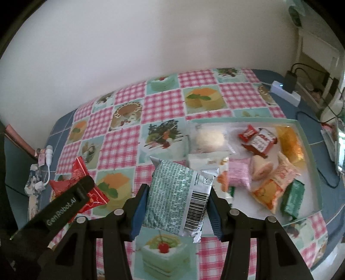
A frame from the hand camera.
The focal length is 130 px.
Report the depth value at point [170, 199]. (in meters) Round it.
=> It's about 0.09 meters away.
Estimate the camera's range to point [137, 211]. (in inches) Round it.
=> 3 inches.
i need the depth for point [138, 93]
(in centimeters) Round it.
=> About 42 centimeters from the camera.
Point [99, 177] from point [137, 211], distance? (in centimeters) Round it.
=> Somewhere around 27 centimeters.
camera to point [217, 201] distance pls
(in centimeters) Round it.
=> Roughly 8 centimeters from the viewpoint.
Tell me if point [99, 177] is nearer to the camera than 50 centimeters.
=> yes
